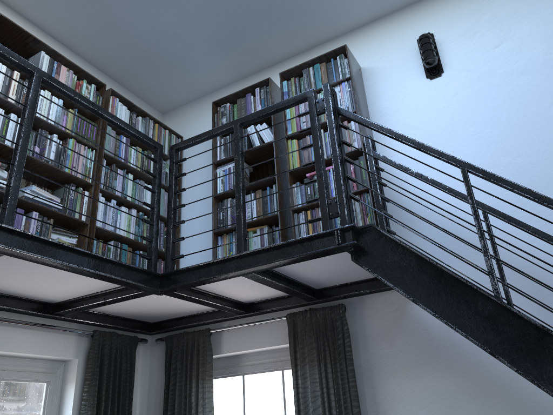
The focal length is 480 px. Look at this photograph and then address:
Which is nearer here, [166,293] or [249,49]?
[166,293]

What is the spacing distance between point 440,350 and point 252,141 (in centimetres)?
191

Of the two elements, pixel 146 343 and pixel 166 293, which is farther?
pixel 146 343

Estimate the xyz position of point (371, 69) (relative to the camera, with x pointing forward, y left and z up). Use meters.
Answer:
(3.60, -0.72, 0.89)

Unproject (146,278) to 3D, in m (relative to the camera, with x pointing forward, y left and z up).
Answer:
(2.57, 0.70, -0.48)

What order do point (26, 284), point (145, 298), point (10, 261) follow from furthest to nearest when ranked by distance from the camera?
point (145, 298) → point (26, 284) → point (10, 261)

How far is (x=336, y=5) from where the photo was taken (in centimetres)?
360

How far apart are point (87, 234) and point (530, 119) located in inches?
112

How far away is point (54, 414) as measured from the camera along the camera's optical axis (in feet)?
9.92

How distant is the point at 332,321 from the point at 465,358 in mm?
774

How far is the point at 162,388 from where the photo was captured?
11.5 feet

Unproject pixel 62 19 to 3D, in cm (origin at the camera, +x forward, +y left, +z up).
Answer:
(355, 159, 125)

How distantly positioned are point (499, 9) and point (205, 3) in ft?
6.73

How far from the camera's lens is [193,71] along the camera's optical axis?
13.6 feet

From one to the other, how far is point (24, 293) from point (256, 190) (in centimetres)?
161

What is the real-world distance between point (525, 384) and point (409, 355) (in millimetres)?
593

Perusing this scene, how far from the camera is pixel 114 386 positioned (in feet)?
10.5

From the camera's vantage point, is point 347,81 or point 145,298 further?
point 347,81

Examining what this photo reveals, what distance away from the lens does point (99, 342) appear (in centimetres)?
319

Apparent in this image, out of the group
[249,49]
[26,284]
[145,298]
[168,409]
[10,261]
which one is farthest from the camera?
[249,49]

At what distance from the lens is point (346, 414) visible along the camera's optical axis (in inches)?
105

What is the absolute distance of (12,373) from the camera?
2.85 metres

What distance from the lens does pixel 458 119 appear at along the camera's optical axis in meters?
3.10
